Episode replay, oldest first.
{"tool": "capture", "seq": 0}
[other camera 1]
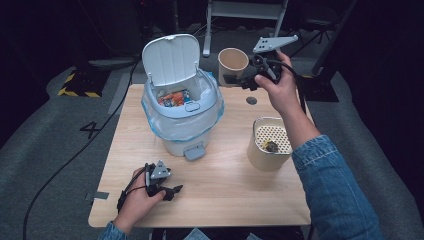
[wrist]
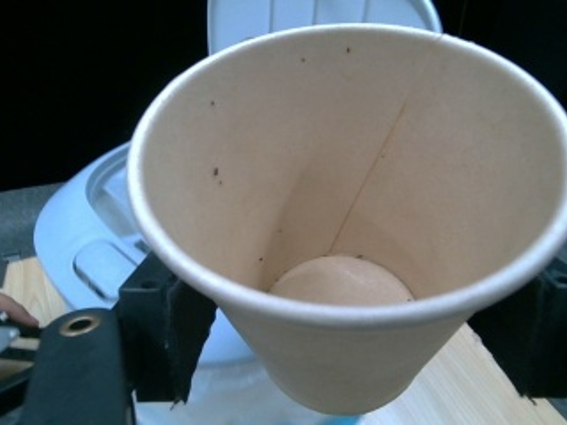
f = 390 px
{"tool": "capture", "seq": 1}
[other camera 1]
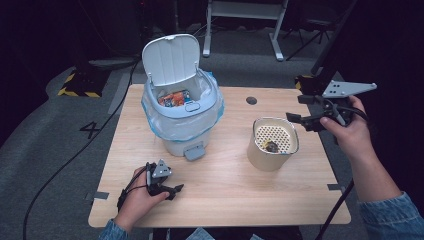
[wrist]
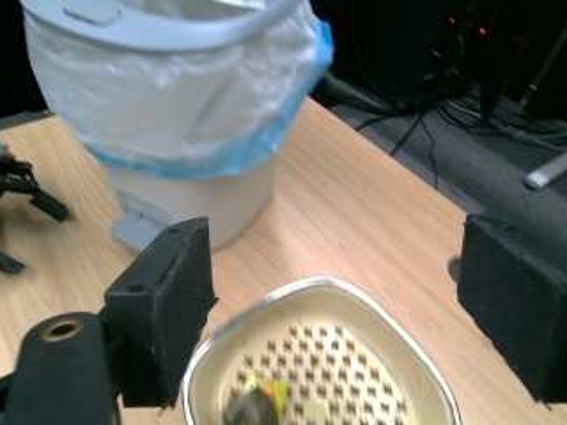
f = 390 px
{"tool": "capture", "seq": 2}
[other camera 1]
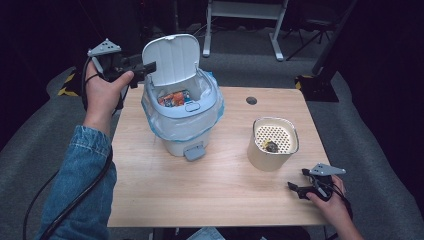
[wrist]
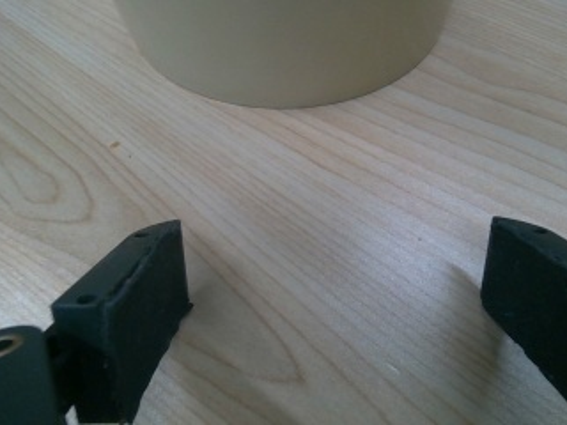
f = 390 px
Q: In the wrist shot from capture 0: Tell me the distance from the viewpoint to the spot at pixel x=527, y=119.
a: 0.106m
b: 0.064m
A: b: 0.064m
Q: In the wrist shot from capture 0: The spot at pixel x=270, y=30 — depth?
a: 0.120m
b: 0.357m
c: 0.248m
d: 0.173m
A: c: 0.248m
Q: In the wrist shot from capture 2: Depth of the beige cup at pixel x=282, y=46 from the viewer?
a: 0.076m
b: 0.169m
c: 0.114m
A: c: 0.114m
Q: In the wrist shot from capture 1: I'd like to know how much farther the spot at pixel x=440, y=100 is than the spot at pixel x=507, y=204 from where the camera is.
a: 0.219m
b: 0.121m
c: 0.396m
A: c: 0.396m
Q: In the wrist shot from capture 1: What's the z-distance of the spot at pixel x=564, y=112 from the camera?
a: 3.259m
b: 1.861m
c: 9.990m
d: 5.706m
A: b: 1.861m
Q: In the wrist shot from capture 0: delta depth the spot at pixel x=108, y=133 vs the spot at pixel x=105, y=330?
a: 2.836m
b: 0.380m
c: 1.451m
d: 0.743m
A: c: 1.451m
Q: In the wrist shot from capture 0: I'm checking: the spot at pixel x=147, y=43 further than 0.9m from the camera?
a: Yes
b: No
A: a: Yes
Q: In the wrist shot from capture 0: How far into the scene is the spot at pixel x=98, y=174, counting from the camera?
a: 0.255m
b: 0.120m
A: a: 0.255m
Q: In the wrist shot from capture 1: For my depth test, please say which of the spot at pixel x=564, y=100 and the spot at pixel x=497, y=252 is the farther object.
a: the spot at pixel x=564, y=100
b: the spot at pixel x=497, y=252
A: a: the spot at pixel x=564, y=100
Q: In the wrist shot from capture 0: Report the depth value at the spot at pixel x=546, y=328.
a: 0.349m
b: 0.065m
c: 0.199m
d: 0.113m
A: b: 0.065m
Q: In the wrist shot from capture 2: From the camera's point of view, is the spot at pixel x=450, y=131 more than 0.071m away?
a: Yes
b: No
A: a: Yes
